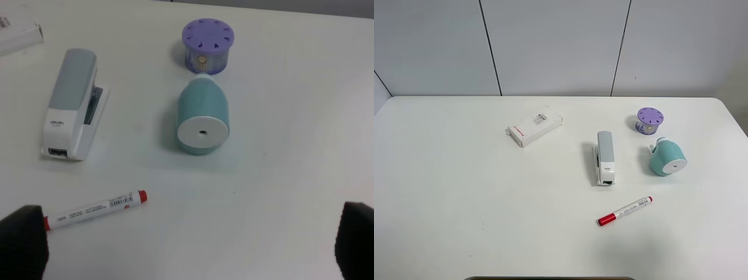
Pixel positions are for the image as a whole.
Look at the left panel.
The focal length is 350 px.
Quick one: the sharpener at (203, 117) nearer the lens than the spot at pixel (27, 99)? Write 1 for yes and 0 for no.
1
Quick one: the spot at pixel (207, 175) nearer the lens than the spot at pixel (352, 93)? Write 1 for yes and 0 for no.
1
Quick one: the spot at pixel (123, 268) nearer the lens than the spot at pixel (252, 173)? Write 1 for yes and 0 for no.
1
From where this photo was taken, how far away is the spot at pixel (128, 232)? Measure in inches.
15.4
How far back from the lens is the stapler at (73, 103)? Measure in inches.
16.5
If I'm looking through this camera, how far away is the spot at pixel (205, 194)? Measure in inches.
16.6
